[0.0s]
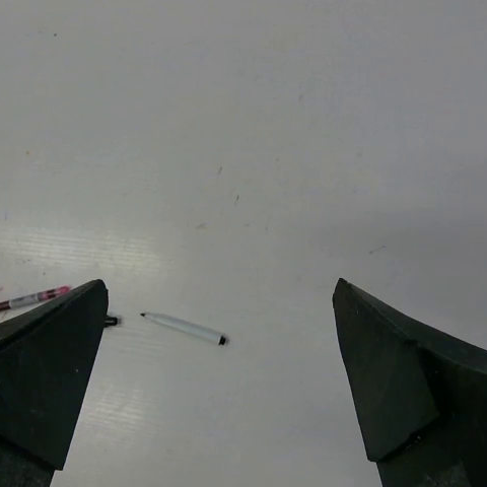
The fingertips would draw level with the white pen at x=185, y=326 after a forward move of 10.5cm.
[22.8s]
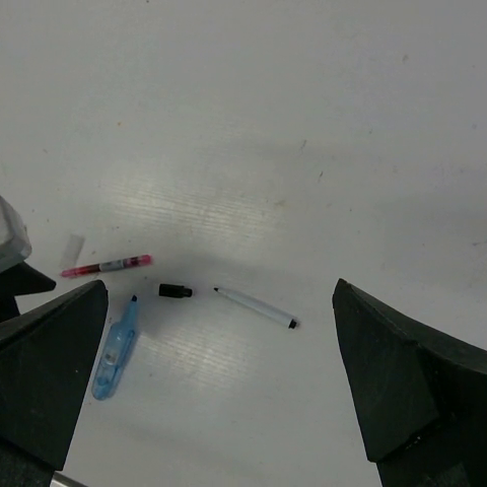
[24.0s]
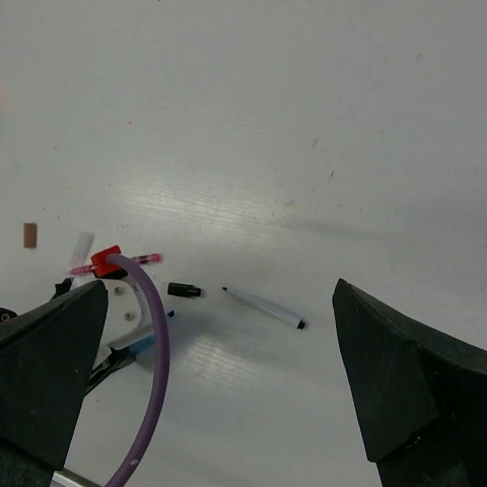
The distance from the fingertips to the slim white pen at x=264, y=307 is 24.4cm.
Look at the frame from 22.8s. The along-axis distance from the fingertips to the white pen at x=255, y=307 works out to 11.9cm.
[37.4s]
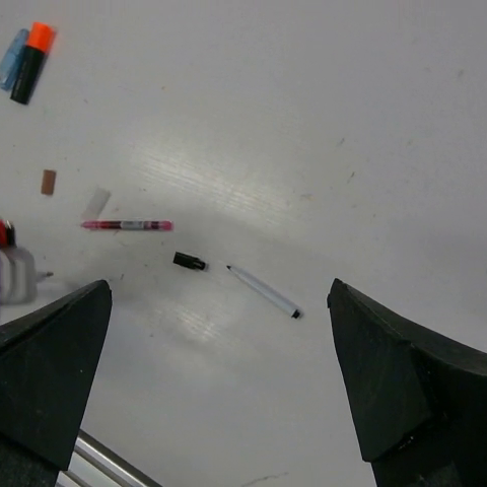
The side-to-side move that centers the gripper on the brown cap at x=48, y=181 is 22.6cm left.
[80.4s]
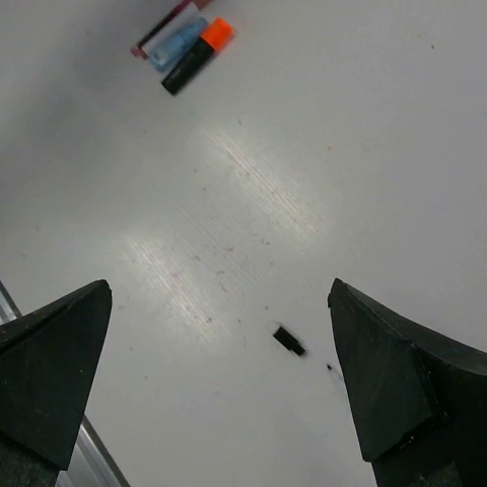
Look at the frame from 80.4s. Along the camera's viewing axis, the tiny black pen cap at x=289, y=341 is 39.4cm out.
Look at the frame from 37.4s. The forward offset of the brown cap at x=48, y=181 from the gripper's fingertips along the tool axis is 29.0cm.
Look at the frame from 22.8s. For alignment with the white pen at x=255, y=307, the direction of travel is right.
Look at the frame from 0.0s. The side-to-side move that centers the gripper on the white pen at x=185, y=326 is 4.1cm left.
